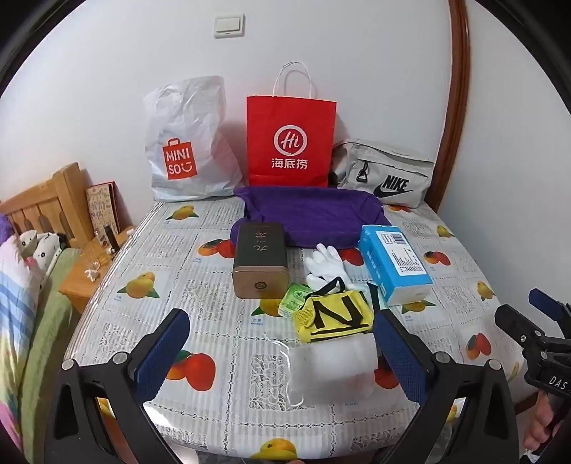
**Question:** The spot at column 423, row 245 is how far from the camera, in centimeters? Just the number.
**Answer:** 47.7

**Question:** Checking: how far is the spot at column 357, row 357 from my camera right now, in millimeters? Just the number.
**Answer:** 231

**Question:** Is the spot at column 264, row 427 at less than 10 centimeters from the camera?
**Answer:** nope

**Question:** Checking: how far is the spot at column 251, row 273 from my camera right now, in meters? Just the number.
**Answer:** 0.303

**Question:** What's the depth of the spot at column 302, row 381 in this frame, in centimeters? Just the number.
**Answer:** 22.8

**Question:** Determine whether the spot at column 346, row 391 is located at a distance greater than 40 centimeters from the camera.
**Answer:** nope

